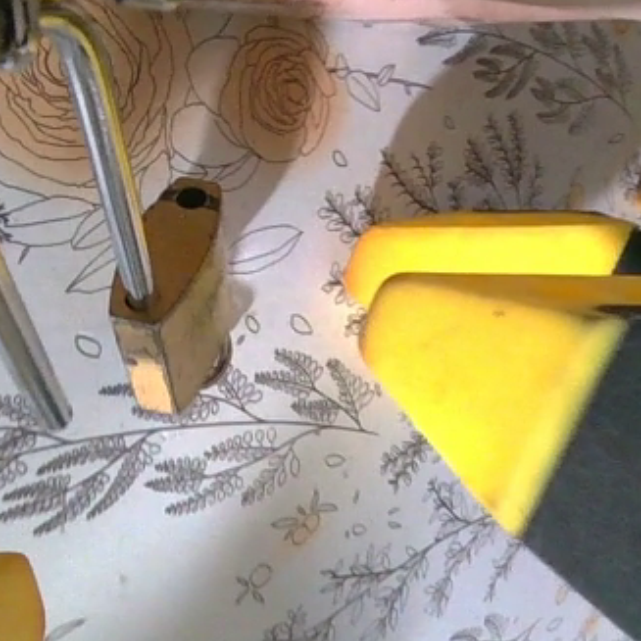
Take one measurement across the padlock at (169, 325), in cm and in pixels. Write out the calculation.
Actual span ≈ 3.6 cm
Endpoints: (161, 194), (175, 413)
Span in the image = sqrt((175 - 161)^2 + (413 - 194)^2) = 219 px
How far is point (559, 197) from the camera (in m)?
0.235
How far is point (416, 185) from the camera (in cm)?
18.6
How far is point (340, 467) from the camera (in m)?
0.185
